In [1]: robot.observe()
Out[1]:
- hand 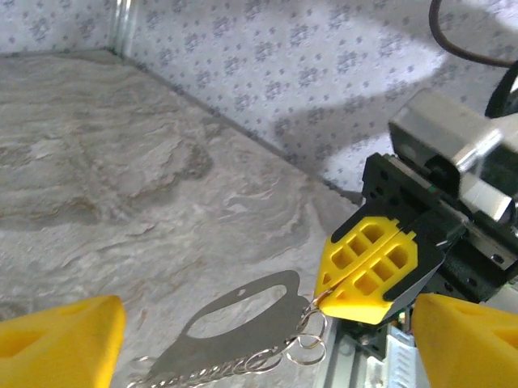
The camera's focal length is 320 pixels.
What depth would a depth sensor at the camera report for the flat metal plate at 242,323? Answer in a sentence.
From the viewpoint of this photo, the flat metal plate at 242,323 is 37.3cm away.
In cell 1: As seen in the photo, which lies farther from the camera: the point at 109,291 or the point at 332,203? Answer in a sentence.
Of the point at 109,291 and the point at 332,203, the camera is farther from the point at 332,203.
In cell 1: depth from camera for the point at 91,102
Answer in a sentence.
The point at 91,102 appears at a camera distance of 57.5cm.
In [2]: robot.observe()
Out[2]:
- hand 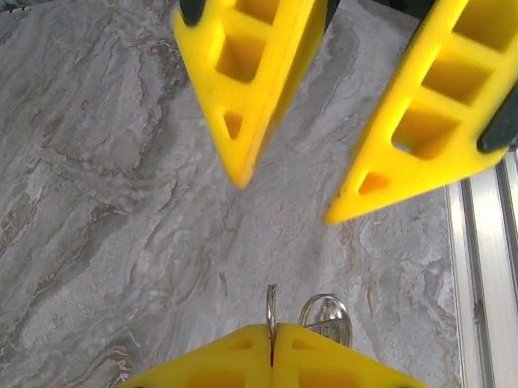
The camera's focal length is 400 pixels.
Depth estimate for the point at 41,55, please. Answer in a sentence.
The point at 41,55 appears at a camera distance of 61.7cm.
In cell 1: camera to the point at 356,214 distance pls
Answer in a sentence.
In camera coordinates, the point at 356,214 has a depth of 19.0cm.
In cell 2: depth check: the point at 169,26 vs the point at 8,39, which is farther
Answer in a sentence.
Measured from the camera, the farther of the point at 169,26 and the point at 8,39 is the point at 8,39.
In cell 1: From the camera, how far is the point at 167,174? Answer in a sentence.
The camera is separated from the point at 167,174 by 51.2cm.
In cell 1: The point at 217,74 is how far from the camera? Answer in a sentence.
The distance from the camera to the point at 217,74 is 77.0cm.
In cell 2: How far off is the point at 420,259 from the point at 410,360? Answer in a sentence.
Taking depth into account, the point at 410,360 and the point at 420,259 are 8.0cm apart.
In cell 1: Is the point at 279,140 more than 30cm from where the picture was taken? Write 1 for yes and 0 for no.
1
